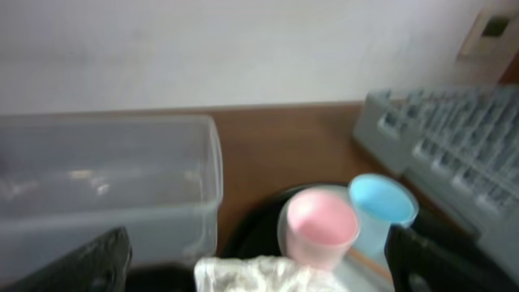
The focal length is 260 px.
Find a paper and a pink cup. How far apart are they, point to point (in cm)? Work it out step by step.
Paper: pixel (252, 274), depth: about 27.6 cm
Pink cup: pixel (319, 225), depth: about 29.9 cm
Offset in the image plane: about 8.7 cm
Depth offset = 29.9 - 27.6 = 2.3 cm
Distance = sqrt(offset in the image plane^2 + depth offset^2) = sqrt(8.7^2 + 2.3^2) = 9.0 cm
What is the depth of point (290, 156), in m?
0.528
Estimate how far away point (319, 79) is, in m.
0.693
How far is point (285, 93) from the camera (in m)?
0.693
